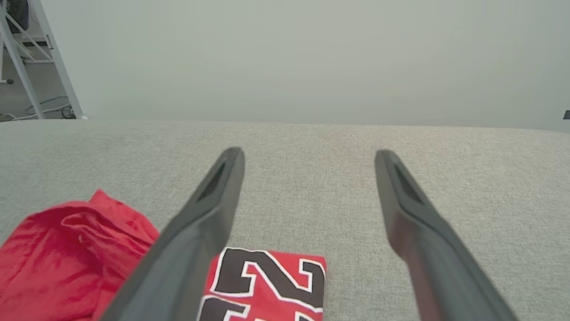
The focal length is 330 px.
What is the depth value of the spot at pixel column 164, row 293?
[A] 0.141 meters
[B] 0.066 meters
B
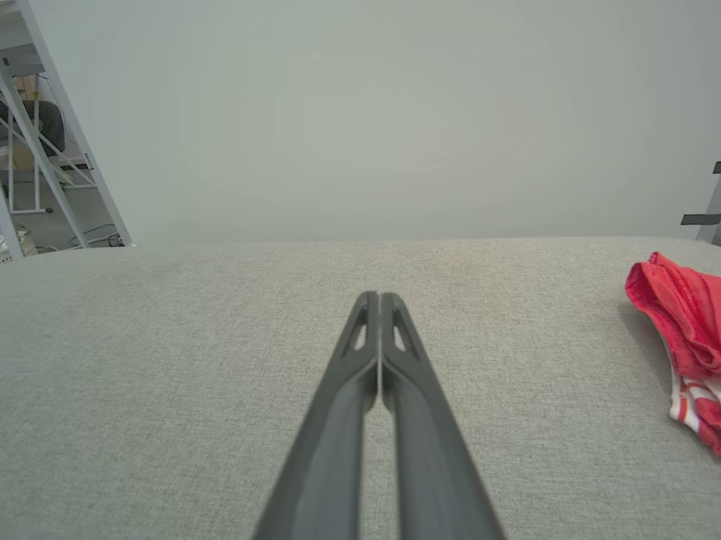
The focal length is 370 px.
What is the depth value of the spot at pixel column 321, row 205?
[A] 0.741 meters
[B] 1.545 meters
A
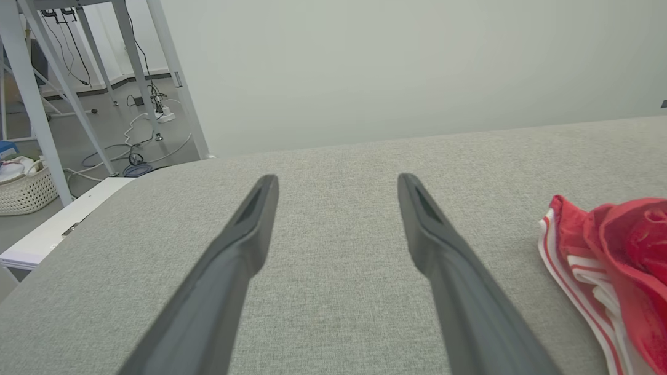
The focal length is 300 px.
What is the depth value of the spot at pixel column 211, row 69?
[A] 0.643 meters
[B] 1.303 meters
A
